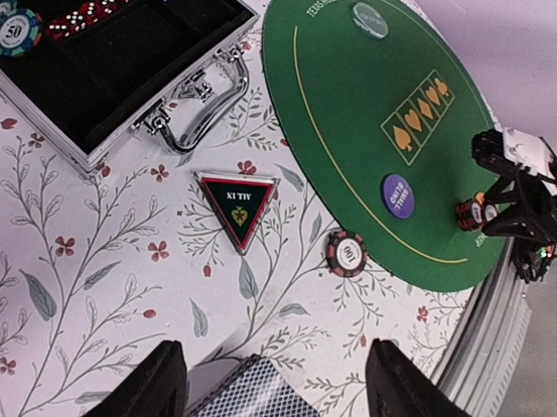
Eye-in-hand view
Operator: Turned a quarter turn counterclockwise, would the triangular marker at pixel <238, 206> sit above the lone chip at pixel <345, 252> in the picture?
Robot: no
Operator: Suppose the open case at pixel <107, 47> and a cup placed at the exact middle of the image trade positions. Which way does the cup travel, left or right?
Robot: left
